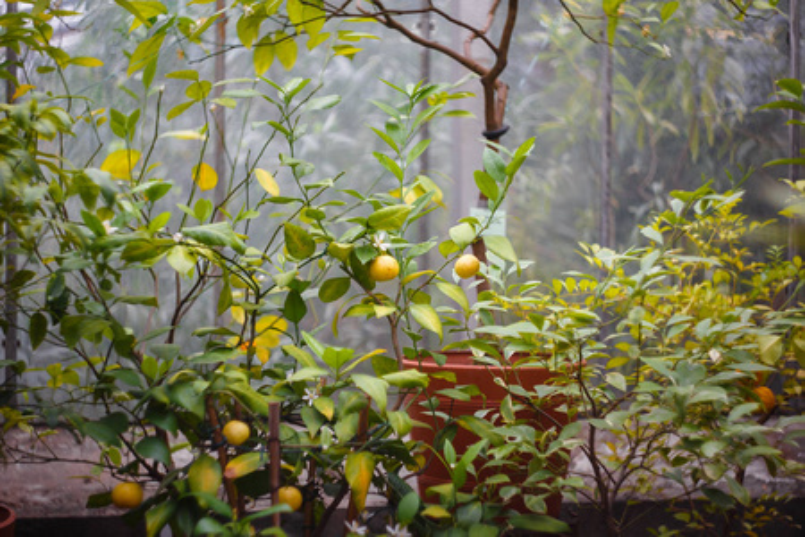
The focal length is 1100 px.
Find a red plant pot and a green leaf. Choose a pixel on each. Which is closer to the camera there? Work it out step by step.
Red plant pot: at (471, 409), depth: about 195.2 cm
Green leaf: at (217, 235), depth: about 150.9 cm
Depths: 150.9 < 195.2
Answer: green leaf
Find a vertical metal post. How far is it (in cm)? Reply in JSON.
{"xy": [605, 142], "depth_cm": 285.9}
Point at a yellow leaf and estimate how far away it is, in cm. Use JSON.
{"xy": [360, 477], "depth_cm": 156.3}
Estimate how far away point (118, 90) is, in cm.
261.2
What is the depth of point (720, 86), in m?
2.90
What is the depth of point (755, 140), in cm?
292.8
